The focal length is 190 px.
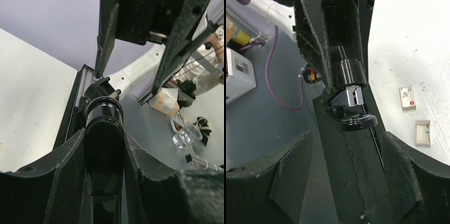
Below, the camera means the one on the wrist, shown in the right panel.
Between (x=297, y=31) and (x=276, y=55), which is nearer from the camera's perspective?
(x=297, y=31)

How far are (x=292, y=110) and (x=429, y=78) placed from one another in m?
0.391

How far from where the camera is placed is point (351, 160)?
0.456 meters

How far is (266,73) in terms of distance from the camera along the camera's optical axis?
0.706 metres

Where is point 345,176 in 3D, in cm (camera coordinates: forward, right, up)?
(45.0, 1.8, -14.9)

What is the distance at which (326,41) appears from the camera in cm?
17.7

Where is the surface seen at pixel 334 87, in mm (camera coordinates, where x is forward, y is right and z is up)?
(180, -3, 22)

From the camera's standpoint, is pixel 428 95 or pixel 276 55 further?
pixel 276 55

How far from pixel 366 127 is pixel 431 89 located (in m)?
0.330

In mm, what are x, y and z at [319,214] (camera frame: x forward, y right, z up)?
(450, -43, -239)

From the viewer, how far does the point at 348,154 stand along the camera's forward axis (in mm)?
464

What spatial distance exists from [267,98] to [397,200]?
0.628 meters

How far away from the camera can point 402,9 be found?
538mm

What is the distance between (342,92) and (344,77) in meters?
0.016

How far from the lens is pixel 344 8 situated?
0.202m

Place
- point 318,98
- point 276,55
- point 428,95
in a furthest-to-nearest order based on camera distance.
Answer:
point 276,55 > point 318,98 > point 428,95

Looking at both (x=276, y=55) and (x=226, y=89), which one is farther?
(x=276, y=55)

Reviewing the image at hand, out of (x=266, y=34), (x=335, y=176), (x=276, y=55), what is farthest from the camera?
(x=266, y=34)

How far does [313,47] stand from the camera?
20.6 centimetres

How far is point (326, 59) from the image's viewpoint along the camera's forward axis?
0.585ft

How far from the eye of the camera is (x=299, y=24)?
203 mm

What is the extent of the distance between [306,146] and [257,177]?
0.222 ft

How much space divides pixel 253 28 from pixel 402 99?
623 millimetres
